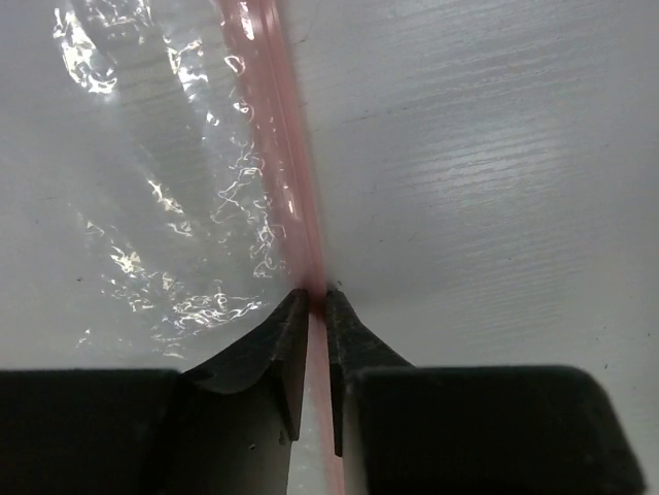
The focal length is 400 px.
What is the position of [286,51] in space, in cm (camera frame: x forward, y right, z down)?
(11.0, -1.3, -5.6)

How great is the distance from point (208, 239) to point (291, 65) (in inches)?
2.47

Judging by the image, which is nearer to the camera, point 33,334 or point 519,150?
point 519,150

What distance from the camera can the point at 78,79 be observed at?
0.374 ft

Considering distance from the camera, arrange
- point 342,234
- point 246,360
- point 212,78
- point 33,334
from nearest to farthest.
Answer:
point 246,360 → point 212,78 → point 342,234 → point 33,334

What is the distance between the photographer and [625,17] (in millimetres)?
106

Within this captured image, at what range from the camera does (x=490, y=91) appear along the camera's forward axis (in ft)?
0.379

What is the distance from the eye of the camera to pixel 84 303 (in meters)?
0.151

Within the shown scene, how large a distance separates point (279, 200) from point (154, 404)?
103 mm

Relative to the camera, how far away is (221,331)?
157 millimetres

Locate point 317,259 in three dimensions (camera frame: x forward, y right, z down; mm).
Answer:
(142, -5, 2)

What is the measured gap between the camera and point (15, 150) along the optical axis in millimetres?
124

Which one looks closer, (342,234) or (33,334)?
(342,234)

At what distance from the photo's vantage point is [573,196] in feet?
0.428

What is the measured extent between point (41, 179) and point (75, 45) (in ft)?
0.146

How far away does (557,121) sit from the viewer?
11.9cm

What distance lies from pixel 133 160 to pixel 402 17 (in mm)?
90
